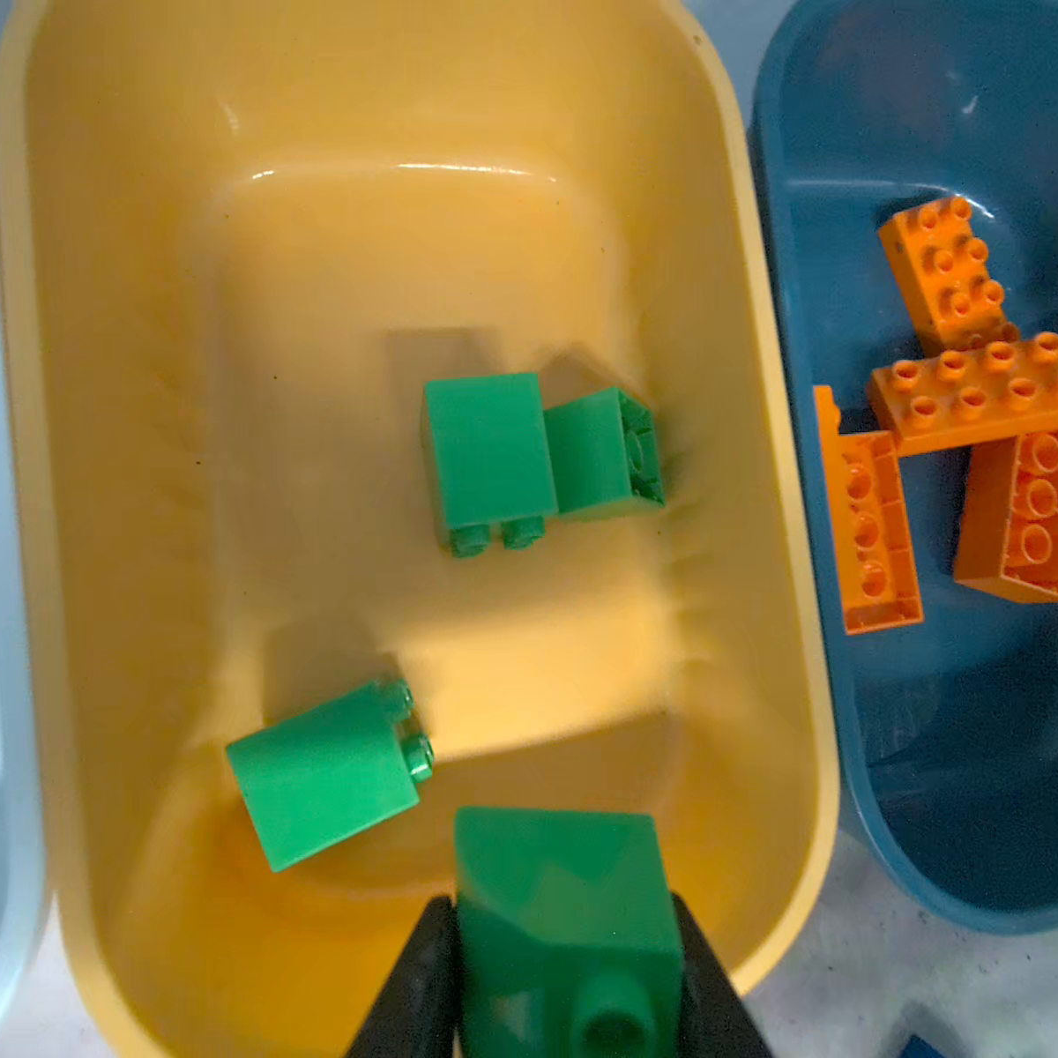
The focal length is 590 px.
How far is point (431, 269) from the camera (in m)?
0.190
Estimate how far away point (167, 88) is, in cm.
14.7
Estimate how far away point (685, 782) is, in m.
0.188
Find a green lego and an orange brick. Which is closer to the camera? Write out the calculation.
Green lego: pixel (564, 901), depth ≈ 7.3 cm
Orange brick: pixel (1023, 516), depth ≈ 20.5 cm
Depths: 7.3 < 20.5
Closer to the camera: green lego
